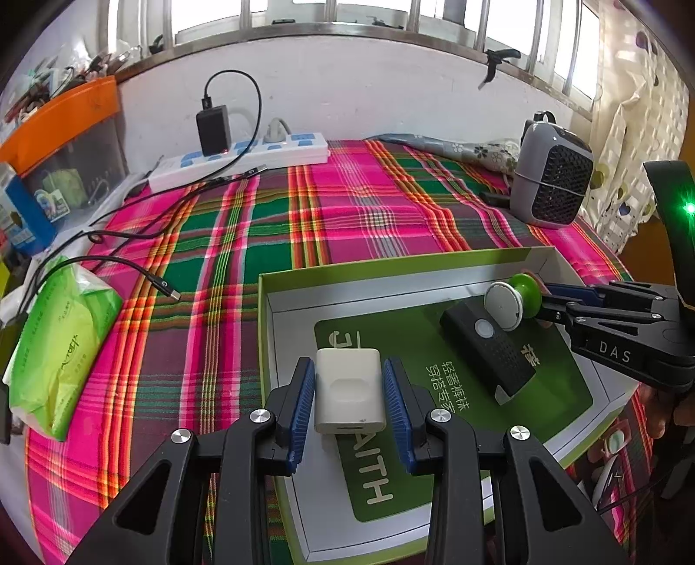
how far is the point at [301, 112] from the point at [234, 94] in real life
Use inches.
Roughly 4.8 inches in a straight line.
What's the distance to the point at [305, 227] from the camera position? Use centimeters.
Approximately 22.2 centimeters.
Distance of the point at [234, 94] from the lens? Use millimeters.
Around 317 millimeters.
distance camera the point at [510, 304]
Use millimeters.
Somewhere near 147 millimeters.
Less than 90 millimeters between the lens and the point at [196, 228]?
No.
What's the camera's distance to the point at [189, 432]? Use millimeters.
Looks like 64 millimeters.
